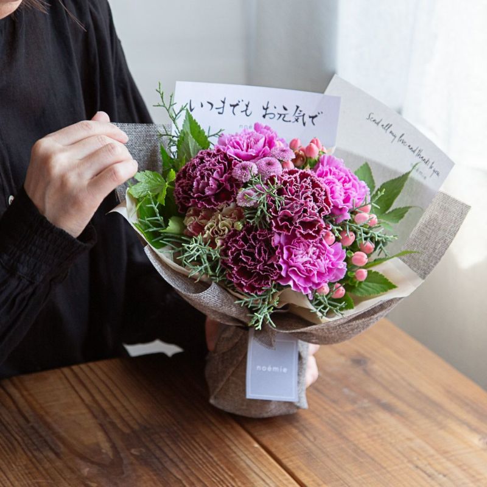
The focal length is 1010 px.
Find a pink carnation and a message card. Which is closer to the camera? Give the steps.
Pink carnation: pixel (308, 262), depth ≈ 80.7 cm
Message card: pixel (261, 109), depth ≈ 90.7 cm
Depths: 80.7 < 90.7
Closer to the camera: pink carnation
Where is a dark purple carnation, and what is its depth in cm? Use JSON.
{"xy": [300, 204], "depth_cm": 80.2}
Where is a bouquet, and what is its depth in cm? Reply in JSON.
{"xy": [275, 240], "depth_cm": 80.5}
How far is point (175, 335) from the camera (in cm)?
109.2
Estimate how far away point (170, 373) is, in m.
1.003
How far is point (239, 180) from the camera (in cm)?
82.7
